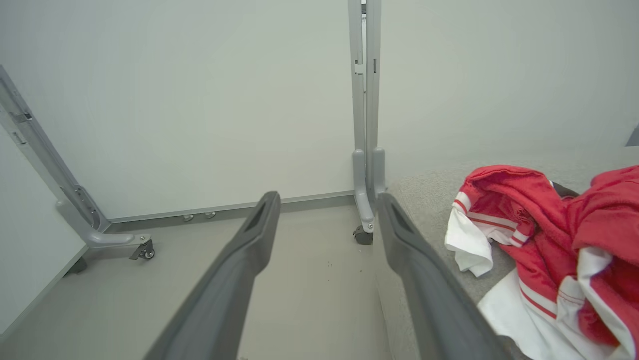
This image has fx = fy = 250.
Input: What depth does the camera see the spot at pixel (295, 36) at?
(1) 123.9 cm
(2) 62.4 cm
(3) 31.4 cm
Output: (2)
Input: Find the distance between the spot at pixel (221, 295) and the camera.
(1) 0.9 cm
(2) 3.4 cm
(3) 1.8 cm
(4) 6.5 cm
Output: (4)
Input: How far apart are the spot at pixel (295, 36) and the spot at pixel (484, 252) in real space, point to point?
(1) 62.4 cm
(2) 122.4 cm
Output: (1)
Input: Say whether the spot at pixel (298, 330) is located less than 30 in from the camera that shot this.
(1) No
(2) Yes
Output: (2)
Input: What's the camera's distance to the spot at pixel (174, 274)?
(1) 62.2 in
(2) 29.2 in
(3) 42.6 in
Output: (2)
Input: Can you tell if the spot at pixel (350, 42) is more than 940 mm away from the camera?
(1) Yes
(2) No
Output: (2)
